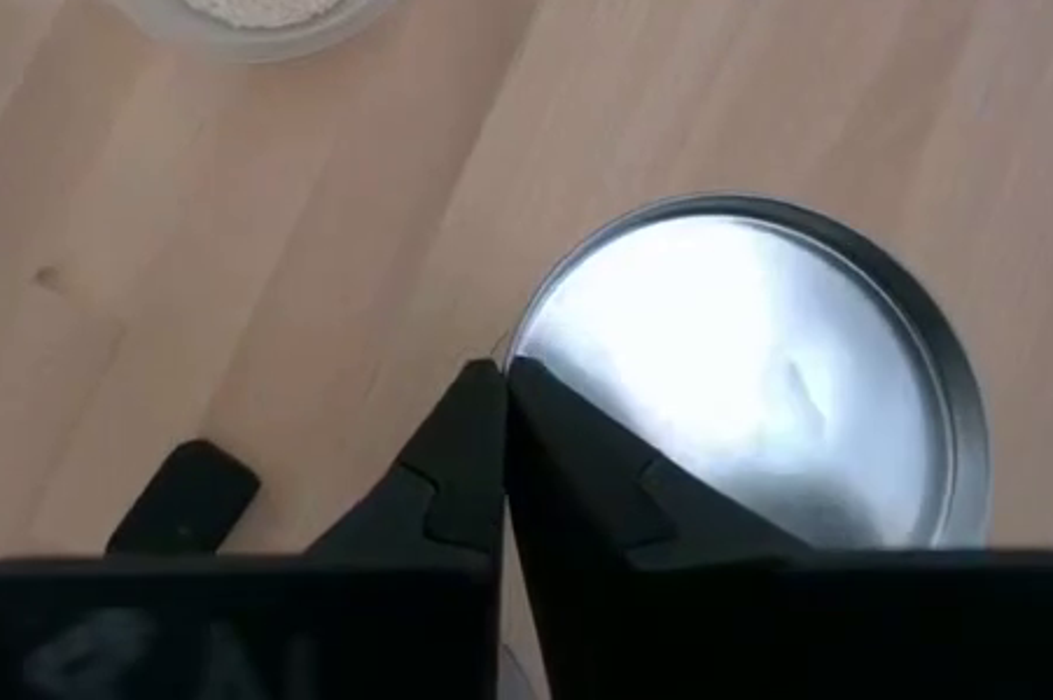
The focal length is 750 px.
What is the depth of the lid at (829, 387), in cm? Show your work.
True size: about 8.5 cm
Opposite edges: (589, 242), (986, 482)
Apparent size = sqrt((986 - 589)^2 + (482 - 242)^2) = 464 px
Depth = focal length * true size / apparent size = 750 * 8.5 / 464 = 13.7 cm
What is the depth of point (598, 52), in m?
0.210
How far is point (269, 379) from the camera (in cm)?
33.9
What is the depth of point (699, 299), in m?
0.137
